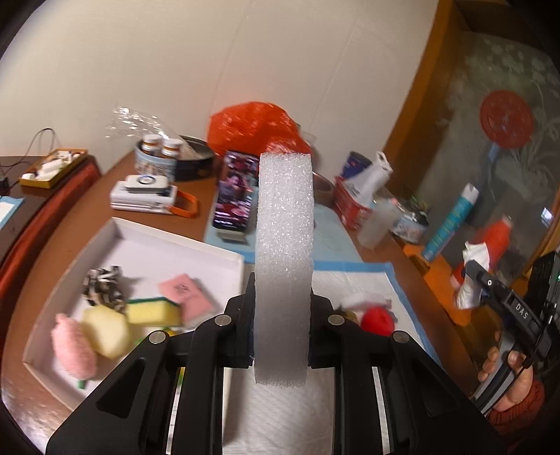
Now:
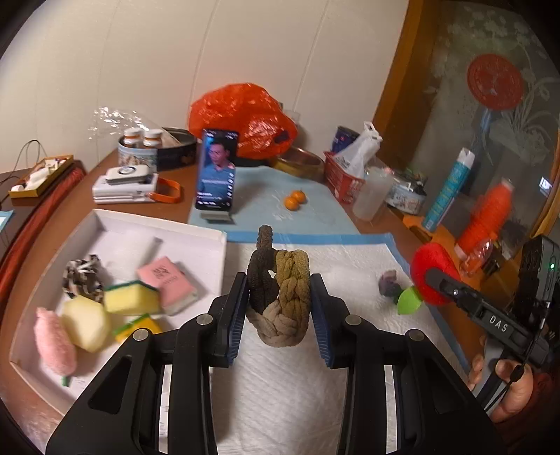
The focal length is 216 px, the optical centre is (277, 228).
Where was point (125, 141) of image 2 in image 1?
[144, 147]
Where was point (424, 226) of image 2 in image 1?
[423, 256]
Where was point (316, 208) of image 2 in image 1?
[324, 233]
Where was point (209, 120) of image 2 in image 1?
[230, 138]
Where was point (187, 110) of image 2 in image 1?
[207, 121]
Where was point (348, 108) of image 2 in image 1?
[362, 134]
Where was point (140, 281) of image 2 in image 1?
[165, 298]
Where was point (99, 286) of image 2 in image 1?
[119, 296]
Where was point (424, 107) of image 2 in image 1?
[435, 138]
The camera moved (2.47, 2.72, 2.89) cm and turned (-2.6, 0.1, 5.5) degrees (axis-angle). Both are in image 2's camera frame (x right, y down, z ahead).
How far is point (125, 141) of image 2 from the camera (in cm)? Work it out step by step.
In image 1: (144, 147)
Lens distortion: too large to triangulate
Estimated depth ~ 45.4 cm
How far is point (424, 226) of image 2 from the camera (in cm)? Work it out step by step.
In image 1: (423, 256)
Lens distortion: too large to triangulate
Estimated depth ~ 66.5 cm
